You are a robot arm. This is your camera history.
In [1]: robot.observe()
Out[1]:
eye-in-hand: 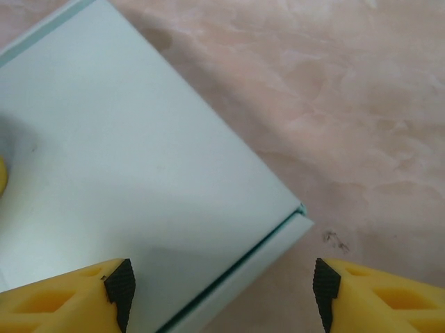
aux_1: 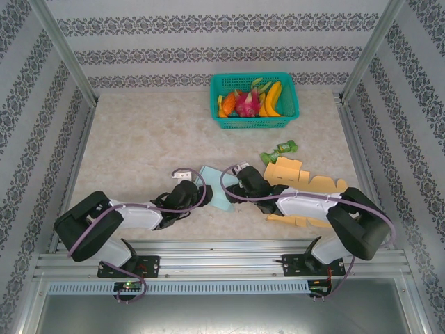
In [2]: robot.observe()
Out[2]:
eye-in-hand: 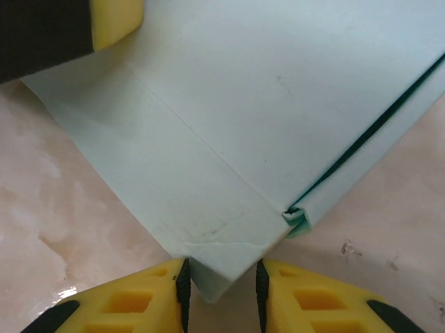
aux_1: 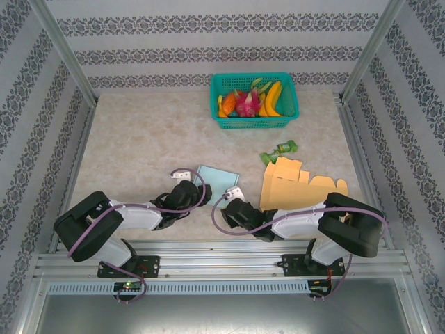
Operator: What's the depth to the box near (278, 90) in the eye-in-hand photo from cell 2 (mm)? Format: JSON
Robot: {"result_mm": 84}
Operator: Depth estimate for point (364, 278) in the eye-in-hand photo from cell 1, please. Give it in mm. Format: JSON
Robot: {"result_mm": 74}
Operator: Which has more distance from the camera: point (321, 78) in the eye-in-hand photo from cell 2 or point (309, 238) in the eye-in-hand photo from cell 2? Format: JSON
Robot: {"result": "point (309, 238) in the eye-in-hand photo from cell 2"}
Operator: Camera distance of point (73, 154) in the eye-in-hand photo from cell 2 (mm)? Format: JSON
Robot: {"result_mm": 129}
